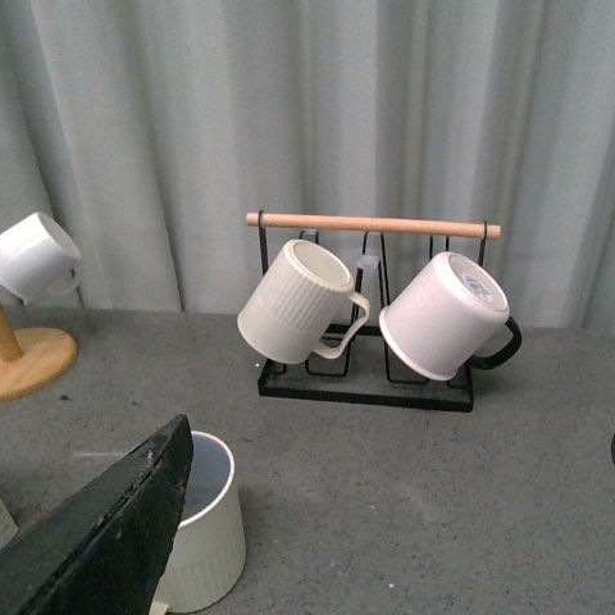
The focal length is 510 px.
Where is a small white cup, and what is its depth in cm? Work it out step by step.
Location: (32, 256)
Endpoints: (13, 226), (51, 294)
Apparent size = sqrt((51 - 13)**2 + (294 - 226)**2) = 78 px
True size ~ 7.8 cm
Depth = focal length * true size / apparent size = 510 * 7.8 / 78 = 51.0 cm
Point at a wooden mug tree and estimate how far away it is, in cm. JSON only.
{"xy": [12, 364], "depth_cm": 57.6}
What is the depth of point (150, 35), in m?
0.537
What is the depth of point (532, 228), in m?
0.638
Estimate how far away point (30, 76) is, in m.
0.568
